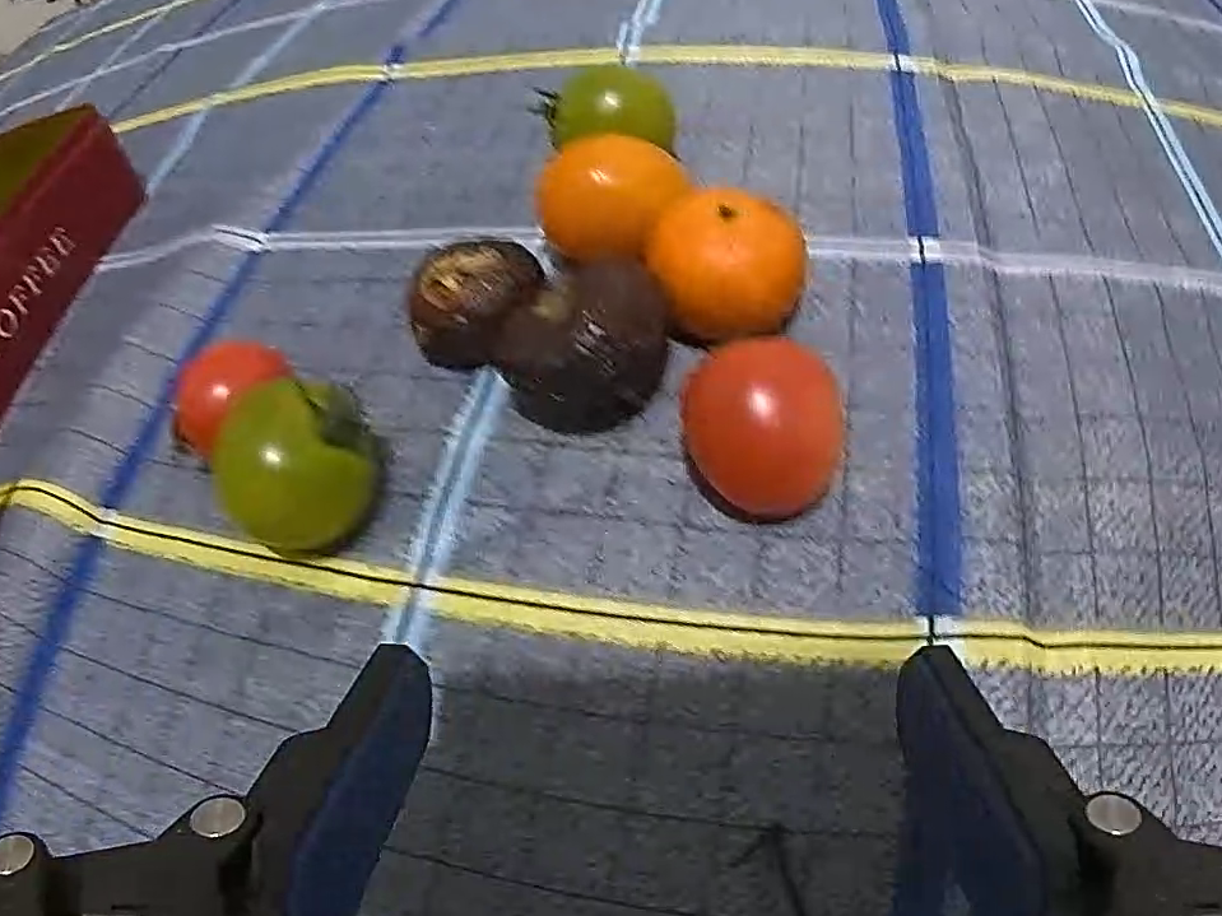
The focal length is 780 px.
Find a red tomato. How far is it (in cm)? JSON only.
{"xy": [762, 405], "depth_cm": 14.3}
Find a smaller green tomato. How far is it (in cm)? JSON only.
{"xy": [599, 100], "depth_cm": 20.4}
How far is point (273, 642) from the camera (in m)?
0.153
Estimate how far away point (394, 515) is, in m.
0.169
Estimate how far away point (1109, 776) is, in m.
0.120
